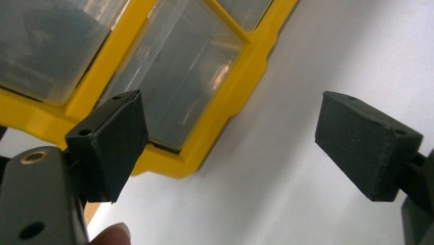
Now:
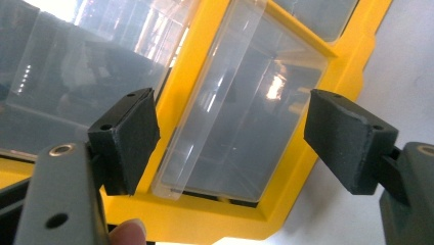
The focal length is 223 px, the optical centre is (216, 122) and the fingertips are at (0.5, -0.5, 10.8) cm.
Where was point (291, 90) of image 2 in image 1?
[217, 65]
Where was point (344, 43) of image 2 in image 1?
[256, 34]
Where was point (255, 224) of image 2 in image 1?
[174, 164]
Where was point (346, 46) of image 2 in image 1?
[257, 36]
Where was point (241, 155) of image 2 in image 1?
[166, 110]
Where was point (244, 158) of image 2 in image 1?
[169, 113]
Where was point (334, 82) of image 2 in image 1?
[245, 61]
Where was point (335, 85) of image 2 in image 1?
[245, 63]
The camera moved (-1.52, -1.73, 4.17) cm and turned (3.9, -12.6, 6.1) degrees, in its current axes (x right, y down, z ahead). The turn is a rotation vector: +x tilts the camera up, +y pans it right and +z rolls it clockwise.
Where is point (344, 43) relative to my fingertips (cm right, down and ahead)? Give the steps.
Same point in image 1: (256, 34)
Lens distortion: small
With the camera's turn undone = (256, 34) rotated by (-3.9, 12.6, -6.1) degrees = (298, 40)
Shift in x = 298 - 344 = -46 px
Pixels from centre = 298 - 216 = 82 px
Depth = (focal length × move right - pixels from centre × move ahead) / shift = (223 × (-1.52) - 82 × 4.17) / (-46) = (-338.96 - 341.94) / (-46) = -680.9 / (-46) = 14.8 cm
Right of the camera = (x - centre x) × depth / focal length = (344 - 216) × 14.8 / 223 = 8.5 cm
Down from the camera = (y - centre y) × depth / focal length = (43 - 122) × 14.8 / 223 = -5.2 cm
Offset = (right, down, depth) - fingertips = (8.5, -5.2, 14.8) - (0.5, -0.5, 10.8) = (8.0, -4.7, 4.0) cm
If I closed now, would that point be between the fingertips? no
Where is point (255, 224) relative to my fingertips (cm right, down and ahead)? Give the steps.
Same point in image 1: (174, 164)
Lens distortion: small
With the camera's turn undone = (174, 164) rotated by (-3.9, 12.6, -6.1) degrees = (229, 181)
Shift in y = 181 - 224 = -43 px
Pixels from centre = 181 - 122 = 59 px
Depth = (focal length × move down - pixels from centre × move ahead) / shift = (223 × (-1.73) - 59 × 4.17) / (-43) = (-385.79 - 246.03) / (-43) = -631.82 / (-43) = 14.7 cm
Right of the camera = (x - centre x) × depth / focal length = (255 - 216) × 14.7 / 223 = 2.6 cm
Down from the camera = (y - centre y) × depth / focal length = (224 - 122) × 14.7 / 223 = 6.7 cm
Offset = (right, down, depth) - fingertips = (2.6, 6.7, 14.7) - (0.5, -0.5, 10.8) = (2.1, 7.2, 3.9) cm
If I closed now, would that point be between the fingertips? no
